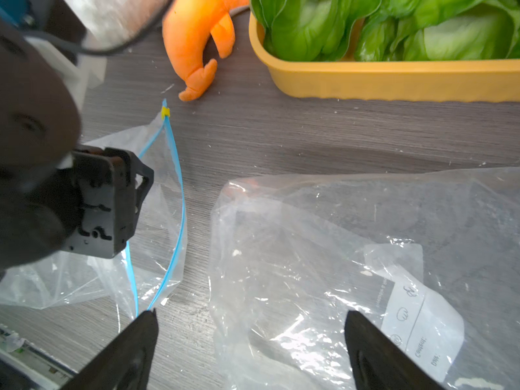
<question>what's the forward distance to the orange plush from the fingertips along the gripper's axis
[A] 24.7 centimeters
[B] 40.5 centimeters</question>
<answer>[A]</answer>
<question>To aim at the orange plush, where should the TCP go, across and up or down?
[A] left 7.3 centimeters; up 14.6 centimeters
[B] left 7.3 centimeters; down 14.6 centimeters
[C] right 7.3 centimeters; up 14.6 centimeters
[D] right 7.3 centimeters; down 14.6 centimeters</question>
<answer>[A]</answer>
